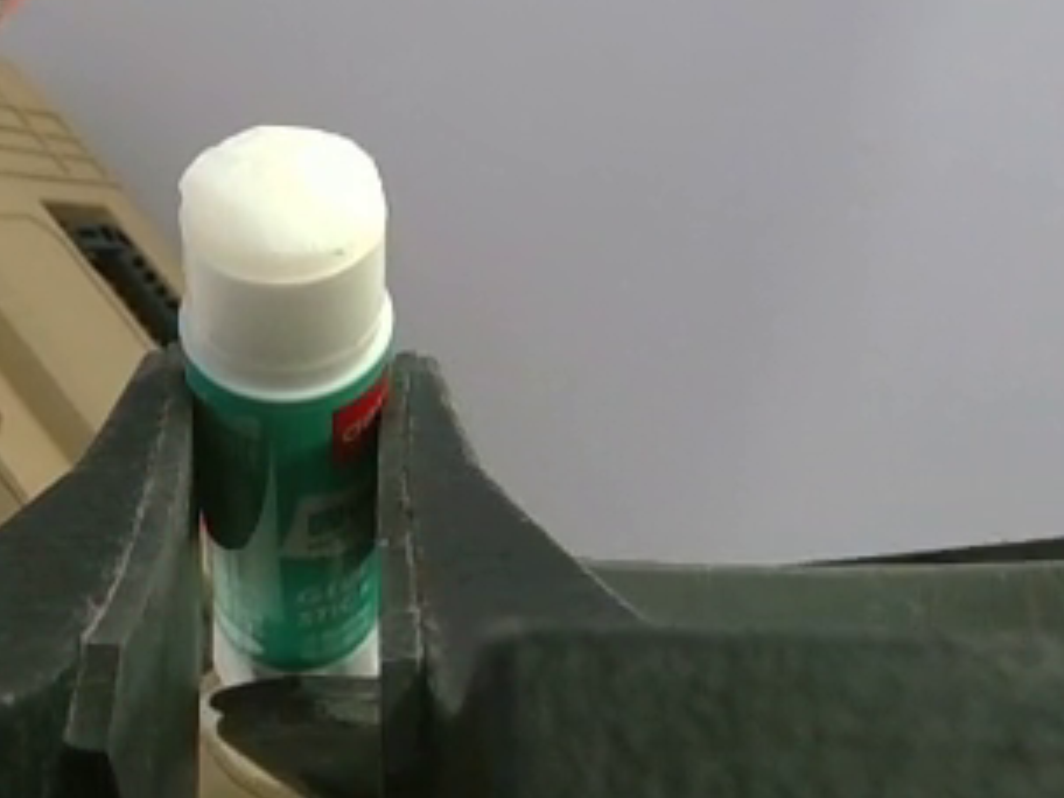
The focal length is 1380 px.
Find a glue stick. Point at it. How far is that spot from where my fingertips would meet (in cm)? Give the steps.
Where the fingertips would meet: at (303, 386), depth ≈ 14.9 cm
Glue stick: at (288, 309), depth ≈ 11.7 cm
Forward = object depth − fingertip depth = 11.7 − 14.9 = -3.2 cm
Right of the fingertips ≈ 0.0 cm
Down from the fingertips ≈ -1.1 cm
Distance = √(forward² + right² + down²) = √((-3.2)² + 0.0² + (-1.1)²) = 3.4 cm
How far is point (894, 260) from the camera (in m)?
0.749
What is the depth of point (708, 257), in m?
0.777
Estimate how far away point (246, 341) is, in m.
0.120
